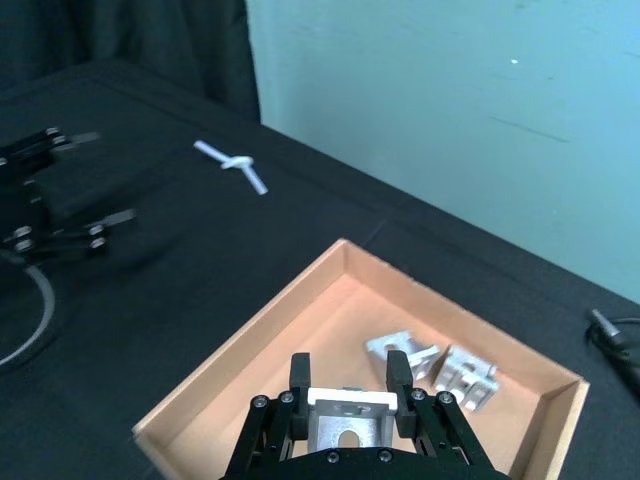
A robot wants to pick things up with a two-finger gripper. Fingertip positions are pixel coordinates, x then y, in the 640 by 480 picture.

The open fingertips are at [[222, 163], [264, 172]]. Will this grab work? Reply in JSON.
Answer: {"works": false, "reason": "finger_hits_object"}

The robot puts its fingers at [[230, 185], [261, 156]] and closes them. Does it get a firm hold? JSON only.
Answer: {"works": true}

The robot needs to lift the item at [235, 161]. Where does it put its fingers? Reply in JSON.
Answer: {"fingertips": [[228, 181], [257, 156]]}

